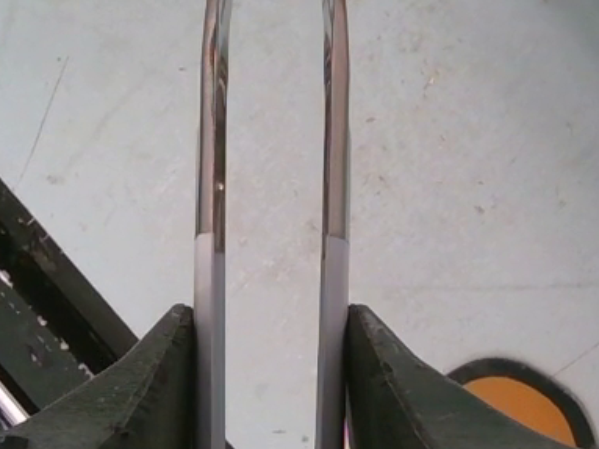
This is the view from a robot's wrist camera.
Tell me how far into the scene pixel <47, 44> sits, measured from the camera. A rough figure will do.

I'd say 33 cm.

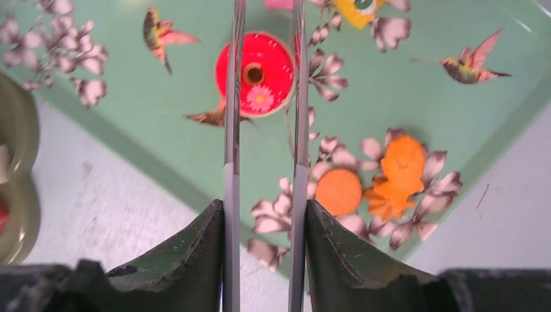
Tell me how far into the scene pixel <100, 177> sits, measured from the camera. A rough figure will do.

I'd say 33 cm.

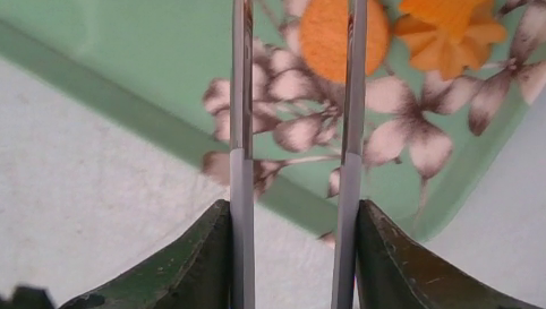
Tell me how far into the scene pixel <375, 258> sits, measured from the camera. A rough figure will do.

I'd say 10 cm.

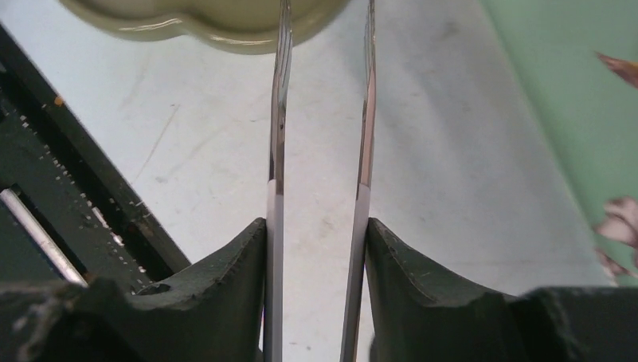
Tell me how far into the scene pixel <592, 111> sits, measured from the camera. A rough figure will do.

I'd say 24 cm.

